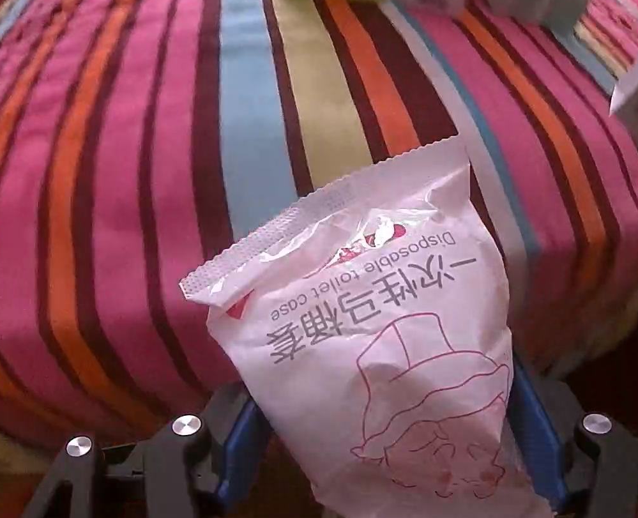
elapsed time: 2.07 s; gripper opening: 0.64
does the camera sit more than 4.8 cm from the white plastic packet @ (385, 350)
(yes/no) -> Yes
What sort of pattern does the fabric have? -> The fabric has stripes of varying widths in pink, orange, dark maroon, light blue and tan.
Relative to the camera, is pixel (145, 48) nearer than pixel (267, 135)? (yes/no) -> No
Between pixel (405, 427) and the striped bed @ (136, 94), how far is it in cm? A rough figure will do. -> Roughly 21 cm
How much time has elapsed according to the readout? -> 2.07 s
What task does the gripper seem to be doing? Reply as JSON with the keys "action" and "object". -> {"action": "holding or moving", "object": "sealed plastic packet"}
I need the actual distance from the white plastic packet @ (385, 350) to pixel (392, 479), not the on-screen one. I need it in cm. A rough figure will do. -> Roughly 3 cm
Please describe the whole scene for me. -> A pale pink-white sealed packet, printed with Chinese characters and a line drawing of a figure in a hat, sits between the dark jaws of a gripper with blue pads. Behind it is a surface covered in brightly striped fabric. Parts of a few pale objects show at the top and right edges.
